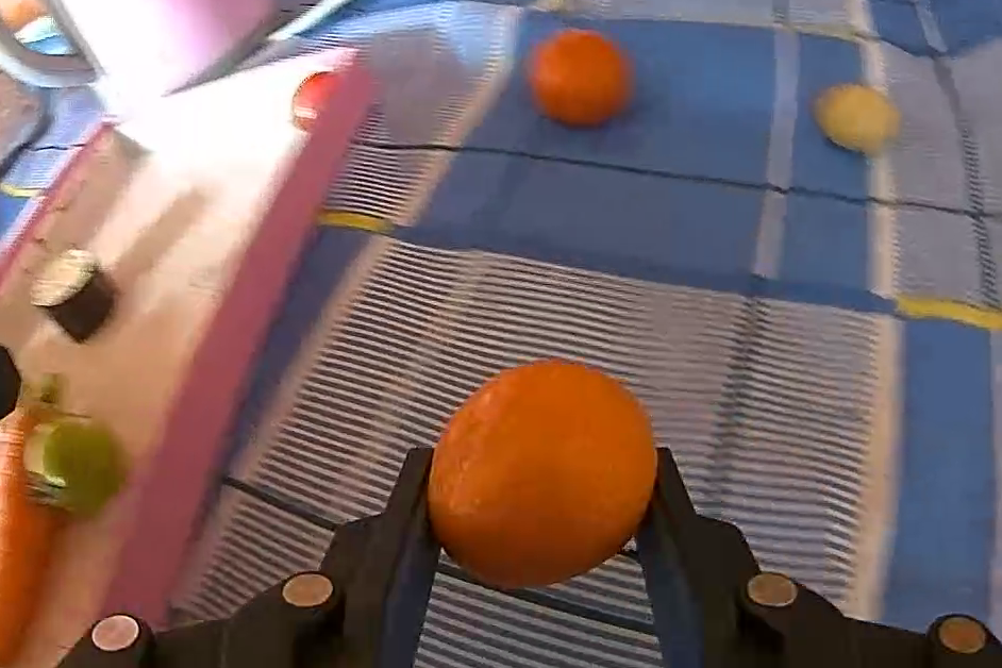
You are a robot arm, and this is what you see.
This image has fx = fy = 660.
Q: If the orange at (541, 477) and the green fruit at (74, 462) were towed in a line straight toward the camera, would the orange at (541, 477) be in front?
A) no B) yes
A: B
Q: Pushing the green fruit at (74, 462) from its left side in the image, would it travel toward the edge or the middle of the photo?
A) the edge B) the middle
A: B
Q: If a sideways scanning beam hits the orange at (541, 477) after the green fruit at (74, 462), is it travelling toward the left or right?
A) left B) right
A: B
